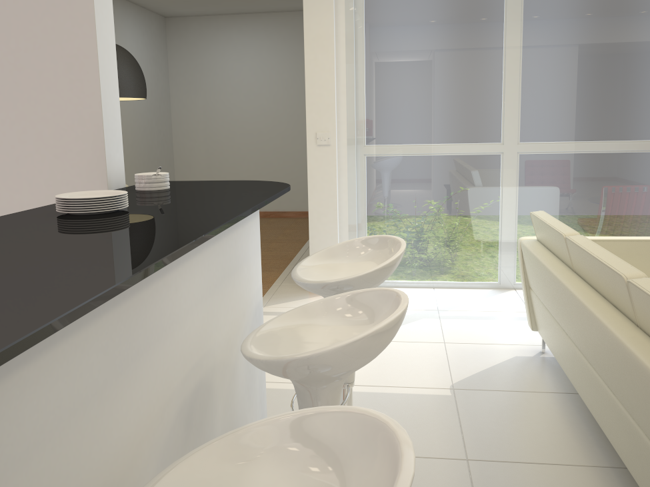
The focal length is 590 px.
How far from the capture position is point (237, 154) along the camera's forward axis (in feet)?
30.9

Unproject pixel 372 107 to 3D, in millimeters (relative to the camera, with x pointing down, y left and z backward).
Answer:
(-1176, -409, -5052)

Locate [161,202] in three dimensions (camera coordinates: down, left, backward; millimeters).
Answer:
(-138, 556, -1993)

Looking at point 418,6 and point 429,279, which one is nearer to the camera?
point 418,6

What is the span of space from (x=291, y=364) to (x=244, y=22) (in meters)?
8.53

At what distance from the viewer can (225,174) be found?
9488 millimetres

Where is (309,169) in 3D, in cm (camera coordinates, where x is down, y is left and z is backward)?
(-64, 13, -507)

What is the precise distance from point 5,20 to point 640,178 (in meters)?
4.69

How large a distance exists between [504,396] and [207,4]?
23.2 feet

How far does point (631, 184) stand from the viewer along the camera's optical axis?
4914 mm

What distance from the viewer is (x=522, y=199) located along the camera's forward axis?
5051 mm

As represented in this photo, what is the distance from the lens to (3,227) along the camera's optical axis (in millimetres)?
1554

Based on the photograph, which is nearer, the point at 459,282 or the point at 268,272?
the point at 459,282

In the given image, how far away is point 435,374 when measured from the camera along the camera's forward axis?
350 centimetres

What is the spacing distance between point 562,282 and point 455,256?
2.54 meters

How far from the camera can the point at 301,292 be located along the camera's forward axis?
5.25 metres

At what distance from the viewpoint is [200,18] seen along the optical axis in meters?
9.04

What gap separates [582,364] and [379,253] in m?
1.06

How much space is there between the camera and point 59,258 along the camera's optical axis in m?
1.16

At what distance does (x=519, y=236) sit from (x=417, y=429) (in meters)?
2.72

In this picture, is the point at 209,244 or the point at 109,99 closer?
the point at 209,244

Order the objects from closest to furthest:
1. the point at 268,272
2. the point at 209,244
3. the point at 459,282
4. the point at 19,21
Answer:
the point at 209,244 < the point at 19,21 < the point at 459,282 < the point at 268,272

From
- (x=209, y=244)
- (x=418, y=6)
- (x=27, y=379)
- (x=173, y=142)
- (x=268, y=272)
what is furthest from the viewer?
(x=173, y=142)
